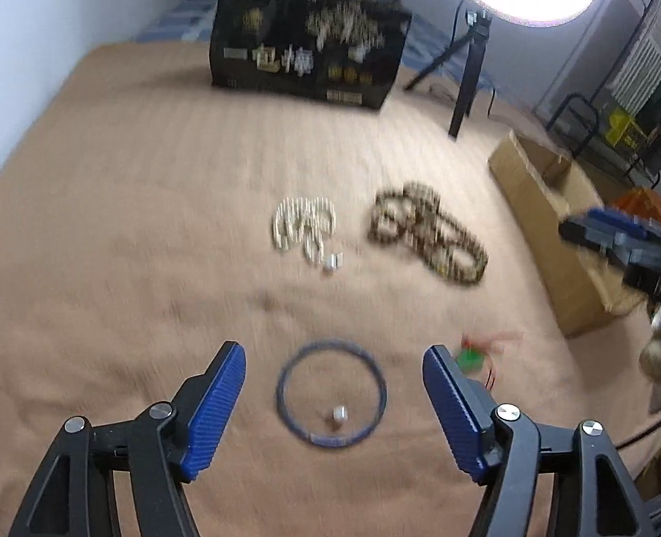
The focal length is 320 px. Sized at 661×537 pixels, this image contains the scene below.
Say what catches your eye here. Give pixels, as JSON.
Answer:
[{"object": "blue cord bracelet", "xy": [333, 395]}]

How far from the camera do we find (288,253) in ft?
0.78

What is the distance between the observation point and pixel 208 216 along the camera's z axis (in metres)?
0.24

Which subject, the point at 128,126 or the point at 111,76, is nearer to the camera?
the point at 128,126

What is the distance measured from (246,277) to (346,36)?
30.9 centimetres

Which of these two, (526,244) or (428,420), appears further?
(526,244)

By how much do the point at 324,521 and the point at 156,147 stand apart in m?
0.34

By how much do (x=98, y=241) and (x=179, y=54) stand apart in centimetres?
37.3

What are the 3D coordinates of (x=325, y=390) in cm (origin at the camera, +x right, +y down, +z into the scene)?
(-0.3, 7.8, 19.1)

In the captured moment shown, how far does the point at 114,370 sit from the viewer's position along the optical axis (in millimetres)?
160

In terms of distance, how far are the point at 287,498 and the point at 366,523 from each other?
0.173 feet

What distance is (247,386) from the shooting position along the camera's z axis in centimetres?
18.1

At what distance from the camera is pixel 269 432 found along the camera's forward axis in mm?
169

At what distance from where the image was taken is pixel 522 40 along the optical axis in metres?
1.27

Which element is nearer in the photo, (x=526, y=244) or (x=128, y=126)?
(x=128, y=126)

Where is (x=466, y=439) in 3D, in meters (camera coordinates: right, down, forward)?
(0.037, 0.046, 0.071)

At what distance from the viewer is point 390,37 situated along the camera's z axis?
308 millimetres

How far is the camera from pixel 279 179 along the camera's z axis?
0.28 m
